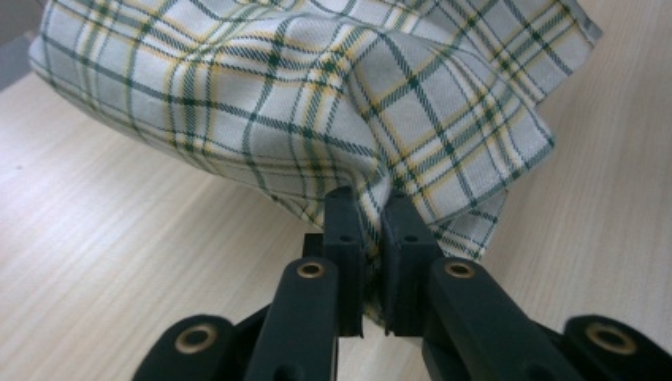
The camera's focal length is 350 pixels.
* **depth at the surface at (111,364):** 16.3 centimetres.
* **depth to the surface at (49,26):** 10.4 centimetres.
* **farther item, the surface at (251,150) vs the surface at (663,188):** The surface at (663,188).
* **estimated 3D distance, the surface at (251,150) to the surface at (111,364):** 14.4 centimetres.
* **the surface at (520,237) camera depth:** 17.2 centimetres.
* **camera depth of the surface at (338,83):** 8.2 centimetres.
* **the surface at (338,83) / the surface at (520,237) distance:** 13.7 centimetres.
